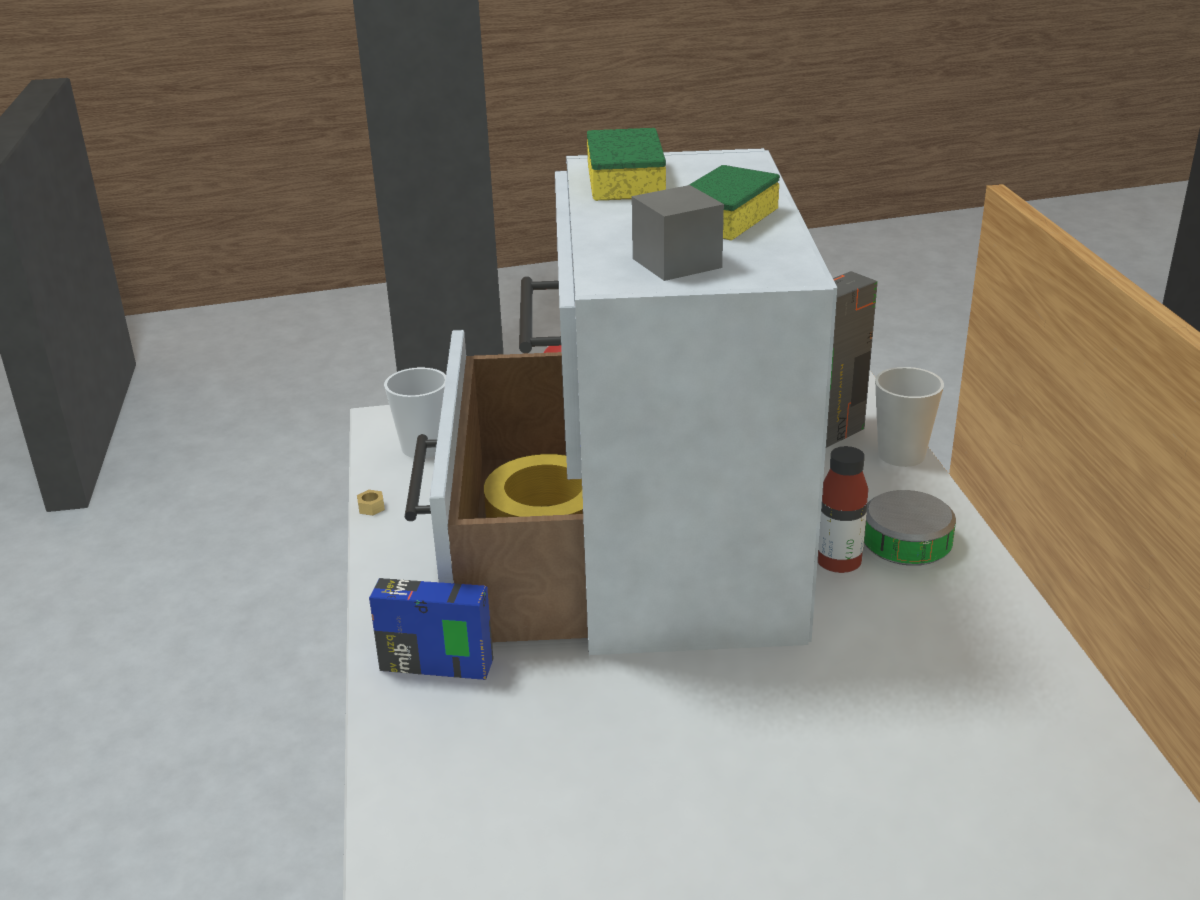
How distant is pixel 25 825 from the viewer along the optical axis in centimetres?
210.6

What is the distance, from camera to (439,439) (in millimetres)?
1108

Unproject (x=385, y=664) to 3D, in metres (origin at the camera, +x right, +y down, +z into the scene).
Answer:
(-0.181, 0.181, 1.084)

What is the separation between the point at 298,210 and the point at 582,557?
3.025 m

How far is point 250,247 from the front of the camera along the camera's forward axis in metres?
3.860

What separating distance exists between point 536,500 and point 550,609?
208 millimetres

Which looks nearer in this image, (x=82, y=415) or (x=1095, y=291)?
(x=1095, y=291)

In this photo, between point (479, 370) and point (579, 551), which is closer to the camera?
point (579, 551)

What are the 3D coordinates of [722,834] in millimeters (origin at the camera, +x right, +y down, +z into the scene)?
(88, 276, 924)

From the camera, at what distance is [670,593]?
1.071 m

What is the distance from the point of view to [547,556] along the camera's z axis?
3.489 feet

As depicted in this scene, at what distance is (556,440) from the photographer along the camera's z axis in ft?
4.451

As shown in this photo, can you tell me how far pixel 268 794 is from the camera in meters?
2.152

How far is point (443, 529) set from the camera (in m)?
1.043

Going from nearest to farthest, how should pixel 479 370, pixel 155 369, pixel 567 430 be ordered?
pixel 567 430
pixel 479 370
pixel 155 369

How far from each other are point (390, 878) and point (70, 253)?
2.492 m

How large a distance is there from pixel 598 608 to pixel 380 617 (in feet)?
0.591
